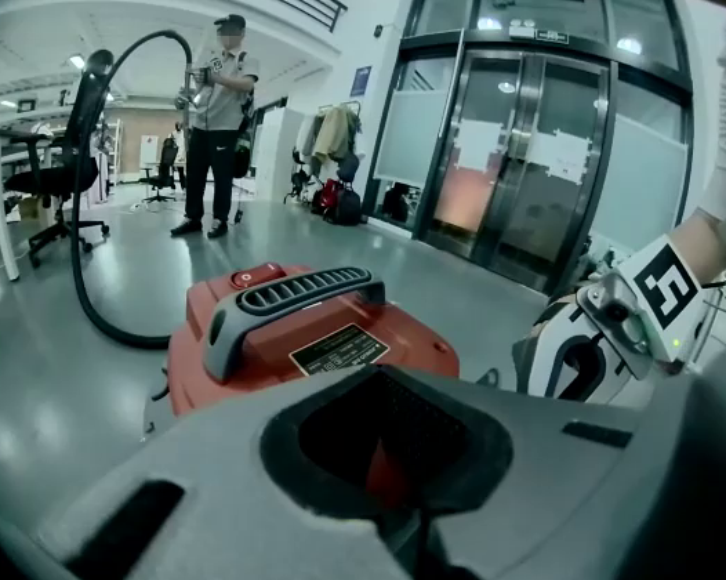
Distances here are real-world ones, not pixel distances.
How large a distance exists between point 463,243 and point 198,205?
8.674 ft

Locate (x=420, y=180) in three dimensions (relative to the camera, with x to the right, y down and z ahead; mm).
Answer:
(716, -1376, 2325)

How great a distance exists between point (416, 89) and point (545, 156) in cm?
192.2

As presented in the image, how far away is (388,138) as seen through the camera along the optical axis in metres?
2.430

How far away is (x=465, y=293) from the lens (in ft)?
4.619

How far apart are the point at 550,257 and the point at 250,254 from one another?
103.03 inches

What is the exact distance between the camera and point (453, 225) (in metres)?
2.209

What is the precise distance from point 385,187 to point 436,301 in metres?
2.217

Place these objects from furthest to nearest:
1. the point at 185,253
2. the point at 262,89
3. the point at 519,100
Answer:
the point at 262,89, the point at 519,100, the point at 185,253

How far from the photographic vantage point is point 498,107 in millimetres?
1422

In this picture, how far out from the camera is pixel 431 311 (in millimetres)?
1107

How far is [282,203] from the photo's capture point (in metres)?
3.122

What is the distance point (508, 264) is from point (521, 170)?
3.270 feet

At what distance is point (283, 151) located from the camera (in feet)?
9.870

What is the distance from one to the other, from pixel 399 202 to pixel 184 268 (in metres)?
2.543

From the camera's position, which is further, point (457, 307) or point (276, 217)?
point (276, 217)

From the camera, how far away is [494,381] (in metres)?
0.682

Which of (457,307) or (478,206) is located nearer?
(457,307)

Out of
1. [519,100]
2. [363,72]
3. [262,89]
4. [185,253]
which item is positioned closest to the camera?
[185,253]

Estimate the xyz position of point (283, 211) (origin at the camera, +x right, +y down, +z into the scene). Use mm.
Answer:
(-1061, -1009, 2539)

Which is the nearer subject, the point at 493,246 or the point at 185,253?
the point at 185,253

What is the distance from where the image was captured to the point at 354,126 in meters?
2.128

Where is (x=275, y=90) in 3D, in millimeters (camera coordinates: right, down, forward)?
(-2168, -4580, 3395)
